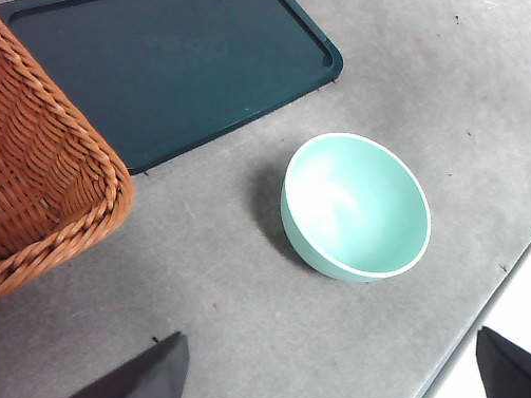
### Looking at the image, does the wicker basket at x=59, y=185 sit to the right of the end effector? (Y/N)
N

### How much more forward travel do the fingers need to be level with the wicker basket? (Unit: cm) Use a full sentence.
The forward distance from the fingertips along the tool axis to the wicker basket is 18.0 cm.

